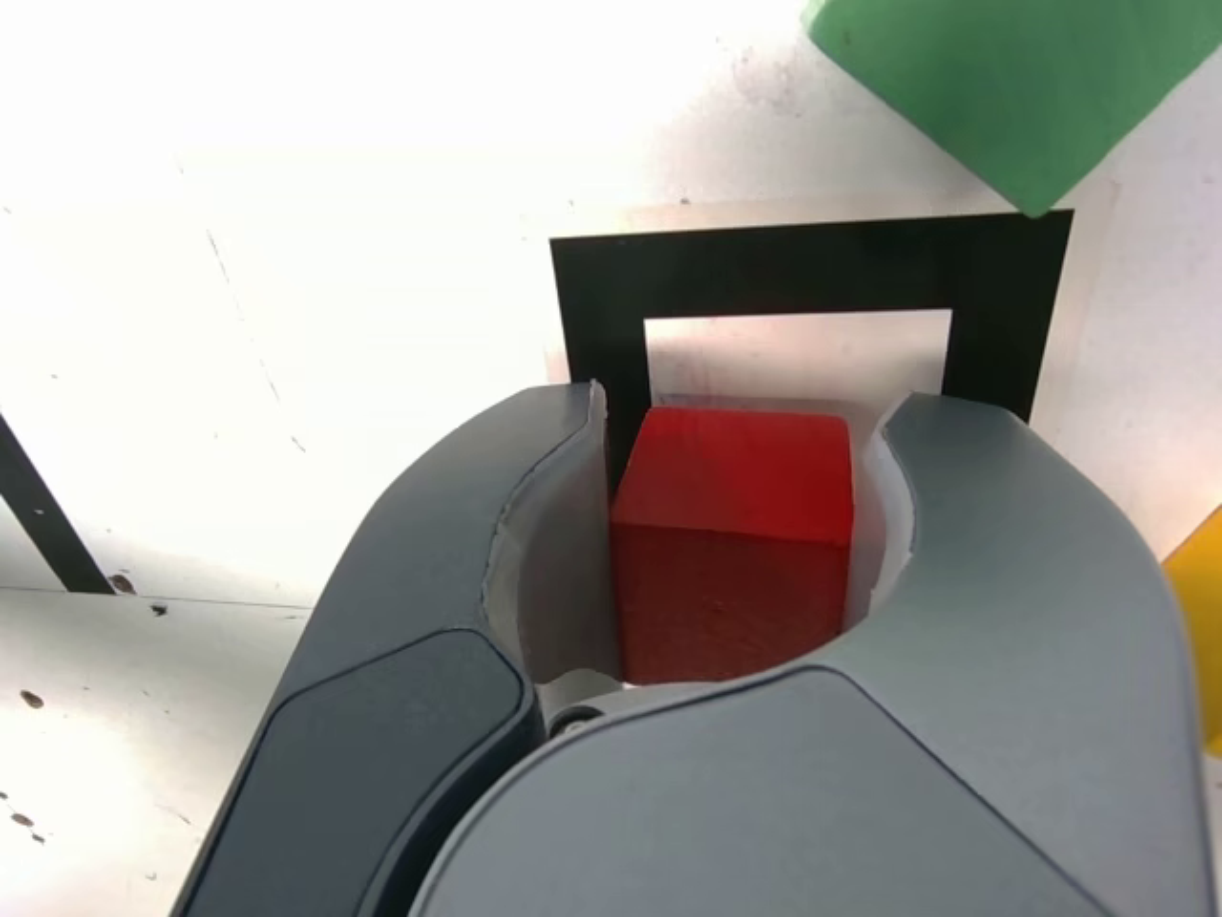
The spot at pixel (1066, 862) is 12 centimeters above the table.
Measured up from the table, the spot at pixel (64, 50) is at 0 centimeters.
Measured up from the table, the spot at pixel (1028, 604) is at 9 centimeters.
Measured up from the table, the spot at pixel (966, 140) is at 4 centimeters.
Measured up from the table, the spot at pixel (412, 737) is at 11 centimeters.
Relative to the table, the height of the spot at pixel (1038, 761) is 11 centimeters.
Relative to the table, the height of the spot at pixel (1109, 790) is 11 centimeters.
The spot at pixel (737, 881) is 12 centimeters above the table.
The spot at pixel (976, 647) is 10 centimeters above the table.
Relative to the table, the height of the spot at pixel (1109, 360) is 0 centimeters.
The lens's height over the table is 15 centimeters.
